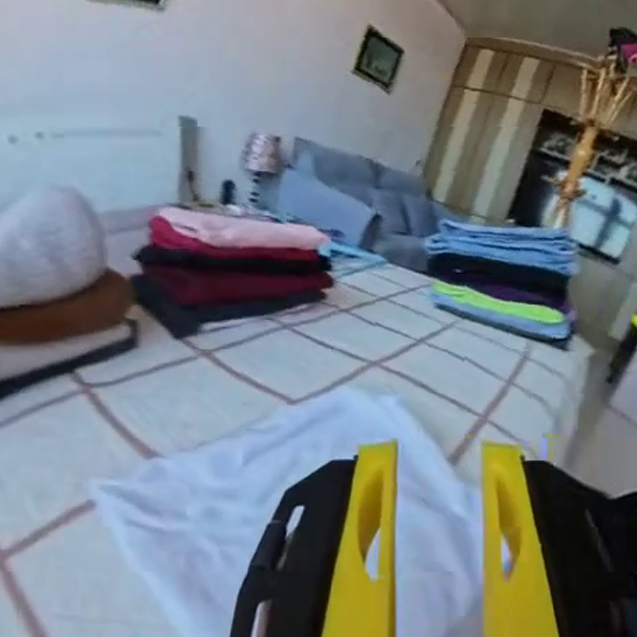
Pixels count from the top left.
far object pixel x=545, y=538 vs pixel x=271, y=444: pixel x=271, y=444
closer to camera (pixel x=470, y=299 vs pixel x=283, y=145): pixel x=470, y=299
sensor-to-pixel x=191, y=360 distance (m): 0.61
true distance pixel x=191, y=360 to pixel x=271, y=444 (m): 0.25
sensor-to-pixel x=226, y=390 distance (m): 0.54
